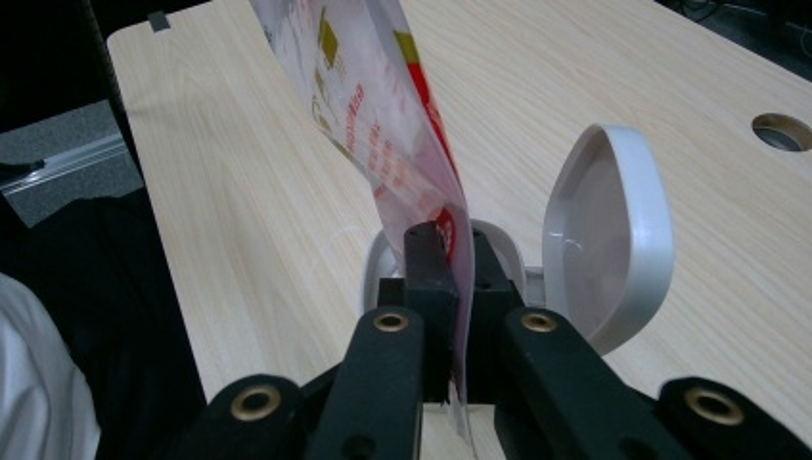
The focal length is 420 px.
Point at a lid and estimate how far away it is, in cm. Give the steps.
Pixel: (608, 244)
Edge pixels: (608, 127), (608, 351)
Size in pixels = 351 - 127 = 224 px
Actual size ~ 7.2 cm
Depth = focal length * actual size / size in pixels = 420 * 7.2 / 224 = 13.5 cm
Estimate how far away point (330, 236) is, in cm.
33.1
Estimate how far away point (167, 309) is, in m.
0.401
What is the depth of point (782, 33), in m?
1.434
